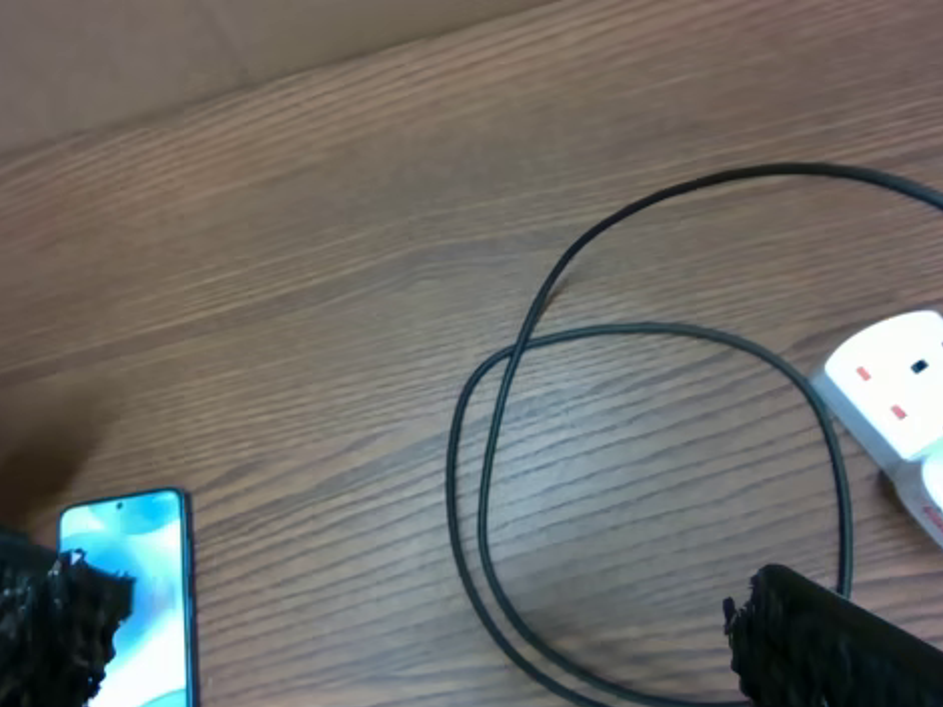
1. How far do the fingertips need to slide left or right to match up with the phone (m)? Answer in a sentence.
The TCP must translate sideways to align with the phone, by 0.169m left.
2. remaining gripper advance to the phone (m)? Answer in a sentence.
In the pointing direction, the distance still to close between the jaws and the phone is 0.208m.
